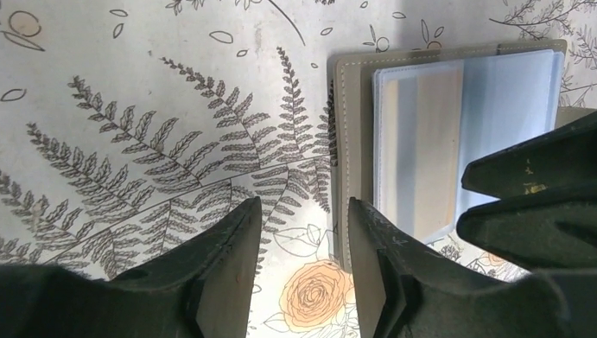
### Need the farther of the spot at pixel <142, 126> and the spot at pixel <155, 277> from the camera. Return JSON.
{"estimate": "spot at pixel <142, 126>"}

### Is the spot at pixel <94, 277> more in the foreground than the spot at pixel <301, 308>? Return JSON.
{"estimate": true}

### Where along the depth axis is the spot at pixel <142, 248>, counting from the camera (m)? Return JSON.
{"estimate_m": 0.145}

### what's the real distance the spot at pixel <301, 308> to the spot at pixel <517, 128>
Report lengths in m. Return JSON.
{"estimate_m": 0.155}

